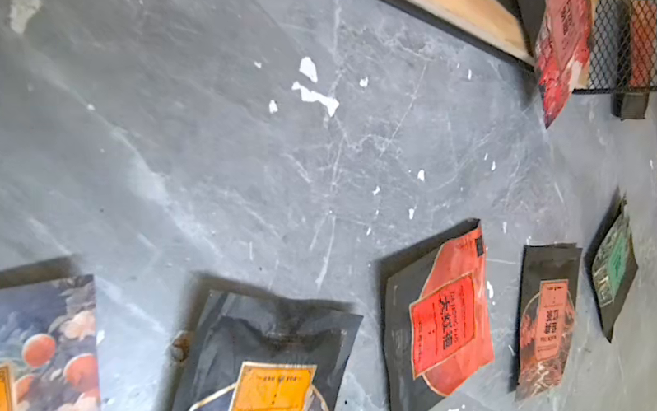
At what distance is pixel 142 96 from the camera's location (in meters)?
0.166

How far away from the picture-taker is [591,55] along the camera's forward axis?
0.339 meters

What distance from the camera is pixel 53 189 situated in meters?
0.152

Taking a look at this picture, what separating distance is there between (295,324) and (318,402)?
0.036m

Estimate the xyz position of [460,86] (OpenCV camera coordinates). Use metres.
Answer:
(0.067, -0.056, 0.274)

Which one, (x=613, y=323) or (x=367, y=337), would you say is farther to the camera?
(x=613, y=323)

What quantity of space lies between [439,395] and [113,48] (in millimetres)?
218

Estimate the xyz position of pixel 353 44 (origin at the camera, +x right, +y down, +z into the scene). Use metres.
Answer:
(0.011, -0.061, 0.219)

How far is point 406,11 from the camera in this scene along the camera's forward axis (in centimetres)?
23.9

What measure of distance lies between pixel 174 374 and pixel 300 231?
65 millimetres

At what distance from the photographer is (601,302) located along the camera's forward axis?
0.419 m

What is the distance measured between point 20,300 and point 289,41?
11.4cm

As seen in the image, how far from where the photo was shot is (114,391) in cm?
17.1

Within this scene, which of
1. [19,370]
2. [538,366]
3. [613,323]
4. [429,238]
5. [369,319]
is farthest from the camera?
[613,323]

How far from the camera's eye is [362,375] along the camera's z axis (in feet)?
0.804

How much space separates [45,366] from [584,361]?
0.389 meters

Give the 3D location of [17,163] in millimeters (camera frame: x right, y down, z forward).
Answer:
(-80, -10, 146)

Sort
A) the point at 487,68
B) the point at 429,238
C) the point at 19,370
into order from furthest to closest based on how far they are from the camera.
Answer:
the point at 487,68
the point at 429,238
the point at 19,370

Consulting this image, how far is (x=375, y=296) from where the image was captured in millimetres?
247

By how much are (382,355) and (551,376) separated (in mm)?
179

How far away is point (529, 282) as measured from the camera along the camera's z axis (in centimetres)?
33.9

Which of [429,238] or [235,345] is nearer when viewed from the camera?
[235,345]

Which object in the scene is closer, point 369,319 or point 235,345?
point 235,345
